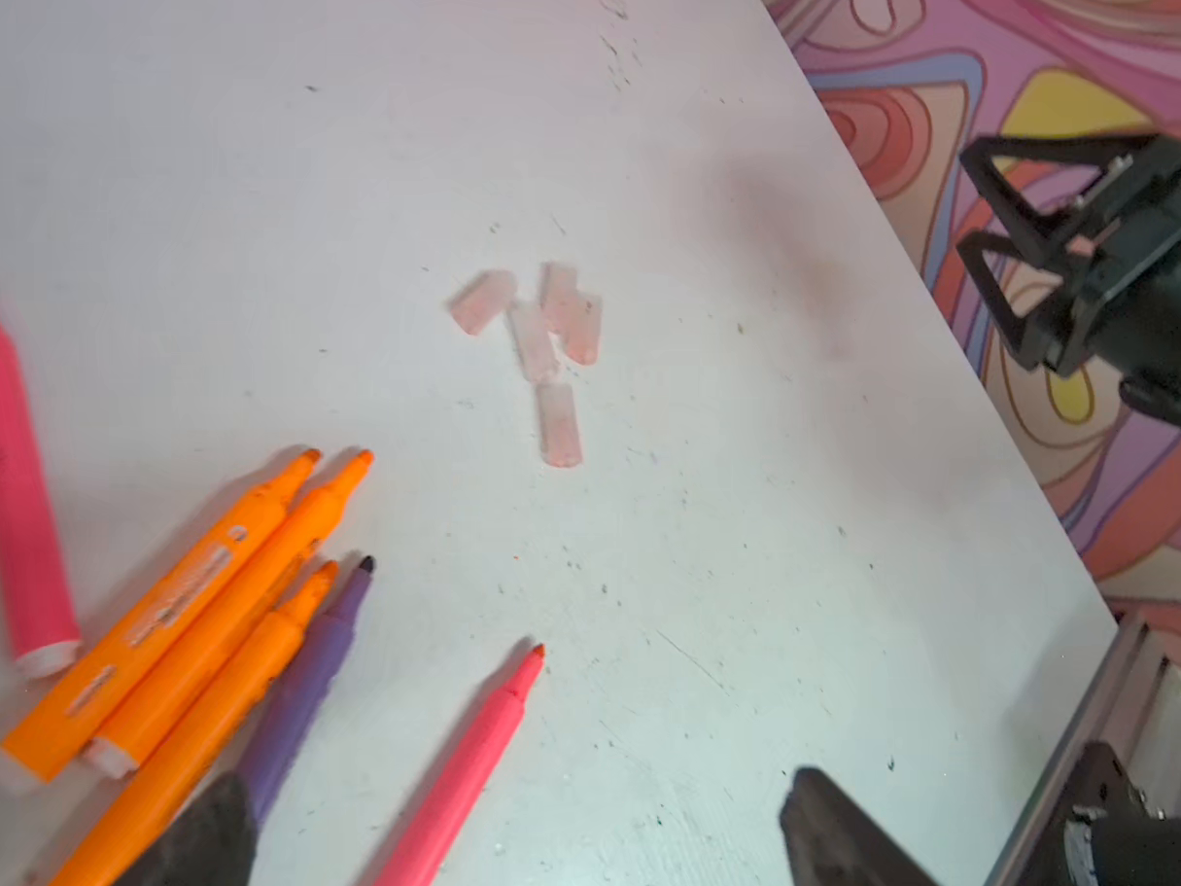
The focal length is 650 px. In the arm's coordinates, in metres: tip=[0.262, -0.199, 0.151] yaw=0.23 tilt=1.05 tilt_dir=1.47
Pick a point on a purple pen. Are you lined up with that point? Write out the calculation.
Purple pen: at (295, 696)
Where the gripper would land if it went straight down: (288, 820)
Gap right in the picture ≈ -0.006 m
Gap up in the picture ≈ 0.031 m
Picture right, in the arm's axes = (cos(yaw), sin(yaw)) = (cos(0.23), sin(0.23)) = (0.974, 0.228)
Picture up, in the arm's axes = (-sin(yaw), cos(yaw)) = (-0.228, 0.974)
Move = gap right * picture right + gap up * picture up = -0.006 * (0.974, 0.228) + 0.031 * (-0.228, 0.974) = (-0.013, 0.029) m
New position = tip + move = (0.262, -0.199) + (-0.013, 0.029) = (0.249, -0.170) m
Distance to move = sqrt((-0.013)^2 + 0.029^2) = 0.032 m
Lined up (within 0.02 m)? 0.032 >= 0.02, so no
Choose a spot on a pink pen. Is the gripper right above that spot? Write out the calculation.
Pink pen: at (23, 538)
Where the gripper would land if it went straight down: (288, 820)
Gap right in the picture ≈ -0.087 m
Gap up in the picture ≈ 0.066 m
Picture right, in the arm's axes = (cos(yaw), sin(yaw)) = (cos(0.23), sin(0.23)) = (0.974, 0.228)
Picture up, in the arm's axes = (-sin(yaw), cos(yaw)) = (-0.228, 0.974)
Move = gap right * picture right + gap up * picture up = -0.087 * (0.974, 0.228) + 0.066 * (-0.228, 0.974) = (-0.100, 0.044) m
New position = tip + move = (0.262, -0.199) + (-0.100, 0.044) = (0.162, -0.155) m
Distance to move = sqrt((-0.100)^2 + 0.044^2) = 0.109 m
Lined up (within 0.02 m)? 0.109 >= 0.02, so no
